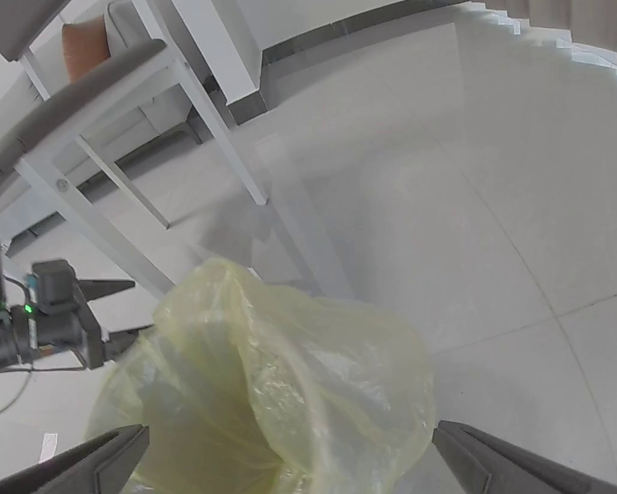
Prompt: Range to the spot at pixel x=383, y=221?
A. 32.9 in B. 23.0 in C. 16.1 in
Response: B

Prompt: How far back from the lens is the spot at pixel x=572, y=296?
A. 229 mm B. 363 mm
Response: B

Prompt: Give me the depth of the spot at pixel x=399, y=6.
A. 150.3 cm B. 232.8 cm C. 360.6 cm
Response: A

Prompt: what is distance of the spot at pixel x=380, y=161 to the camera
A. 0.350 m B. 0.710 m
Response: B

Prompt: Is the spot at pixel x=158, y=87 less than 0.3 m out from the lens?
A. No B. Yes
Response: A

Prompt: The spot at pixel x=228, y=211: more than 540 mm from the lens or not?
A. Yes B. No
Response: A

